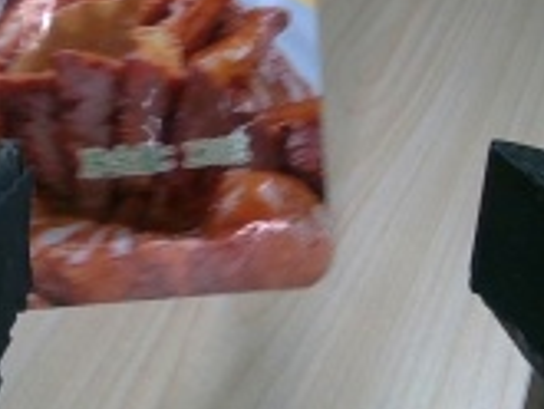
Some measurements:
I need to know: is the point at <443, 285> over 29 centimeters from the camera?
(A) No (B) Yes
(A)
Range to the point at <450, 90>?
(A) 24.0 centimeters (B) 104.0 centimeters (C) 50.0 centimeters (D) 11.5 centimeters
(A)
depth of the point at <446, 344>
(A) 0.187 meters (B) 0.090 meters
(A)
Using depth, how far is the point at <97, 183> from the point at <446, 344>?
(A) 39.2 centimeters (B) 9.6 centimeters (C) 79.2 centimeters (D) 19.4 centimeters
(B)
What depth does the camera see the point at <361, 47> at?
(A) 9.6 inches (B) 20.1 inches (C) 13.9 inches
(A)
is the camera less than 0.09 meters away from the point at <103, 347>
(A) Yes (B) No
(B)
